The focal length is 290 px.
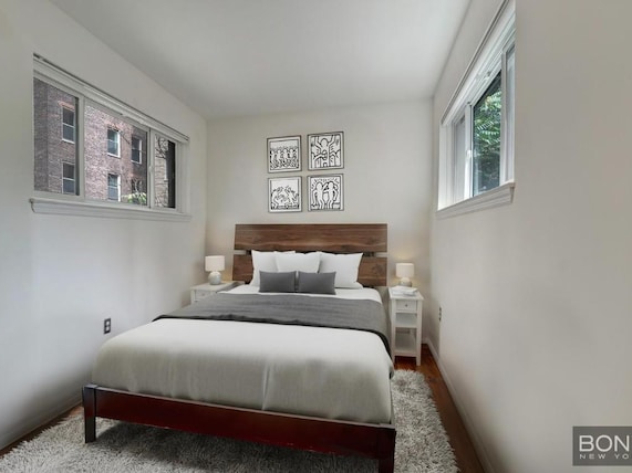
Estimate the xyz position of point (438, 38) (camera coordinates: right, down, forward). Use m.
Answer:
(0.93, -1.51, 2.28)

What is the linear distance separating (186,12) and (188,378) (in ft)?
7.50

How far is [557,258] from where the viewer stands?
3.26 feet

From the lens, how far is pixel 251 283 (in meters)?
3.31

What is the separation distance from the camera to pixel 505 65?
5.15 ft

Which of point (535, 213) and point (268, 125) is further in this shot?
point (268, 125)

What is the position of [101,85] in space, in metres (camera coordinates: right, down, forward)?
(-1.69, -1.19, 2.25)

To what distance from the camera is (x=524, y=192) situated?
1.23 m

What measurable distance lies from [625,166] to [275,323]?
5.68 ft

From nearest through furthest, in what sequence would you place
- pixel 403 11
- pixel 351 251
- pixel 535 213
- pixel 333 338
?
pixel 535 213 → pixel 333 338 → pixel 403 11 → pixel 351 251

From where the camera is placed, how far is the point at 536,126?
3.74 ft

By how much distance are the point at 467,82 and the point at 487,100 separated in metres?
0.21

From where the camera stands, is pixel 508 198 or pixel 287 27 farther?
pixel 287 27

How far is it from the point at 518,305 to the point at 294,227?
2558 millimetres

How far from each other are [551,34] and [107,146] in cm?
297

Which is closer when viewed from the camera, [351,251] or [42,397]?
[42,397]

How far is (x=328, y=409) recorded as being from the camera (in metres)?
1.41

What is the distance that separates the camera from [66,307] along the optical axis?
199cm

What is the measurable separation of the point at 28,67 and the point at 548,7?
8.73 ft

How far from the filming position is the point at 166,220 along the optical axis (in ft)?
10.0

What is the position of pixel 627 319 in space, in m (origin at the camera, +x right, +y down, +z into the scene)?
(0.73, 0.20, 0.72)

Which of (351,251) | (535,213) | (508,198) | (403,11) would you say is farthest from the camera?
(351,251)

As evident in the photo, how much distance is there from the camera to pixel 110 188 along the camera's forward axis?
2.49 m
